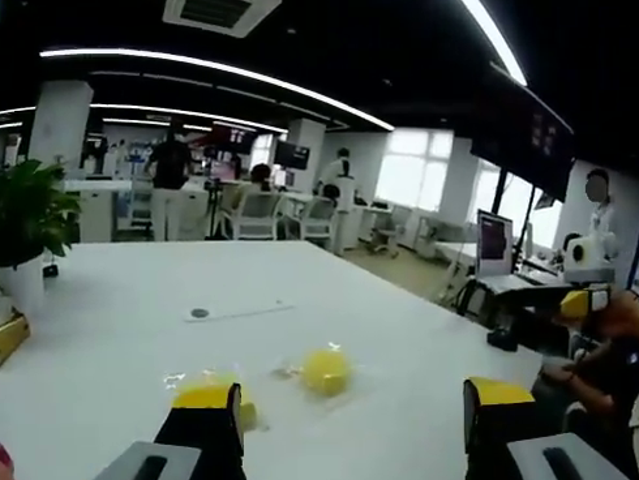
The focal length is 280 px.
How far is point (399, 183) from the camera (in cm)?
578.6
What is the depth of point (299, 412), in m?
0.357
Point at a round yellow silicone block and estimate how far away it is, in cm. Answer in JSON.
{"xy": [326, 371], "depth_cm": 41.6}
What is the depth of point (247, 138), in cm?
317.2
